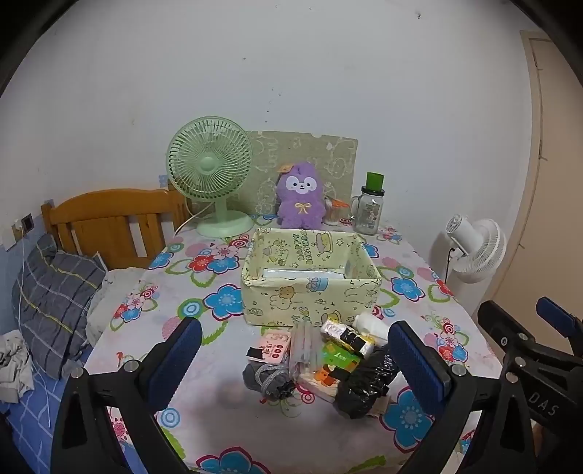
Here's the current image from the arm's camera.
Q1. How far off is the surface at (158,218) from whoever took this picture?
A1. ~72.6 cm

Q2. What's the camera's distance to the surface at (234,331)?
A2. ~32.9 cm

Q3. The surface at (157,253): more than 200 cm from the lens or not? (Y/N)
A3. N

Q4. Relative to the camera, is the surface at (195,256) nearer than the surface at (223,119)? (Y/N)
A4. N

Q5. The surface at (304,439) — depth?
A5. ~19.0 cm

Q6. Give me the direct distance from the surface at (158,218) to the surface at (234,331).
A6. ~62.9 cm

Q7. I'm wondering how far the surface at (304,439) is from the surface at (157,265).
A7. ~47.3 cm

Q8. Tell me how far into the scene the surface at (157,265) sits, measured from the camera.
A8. ~46.6 cm

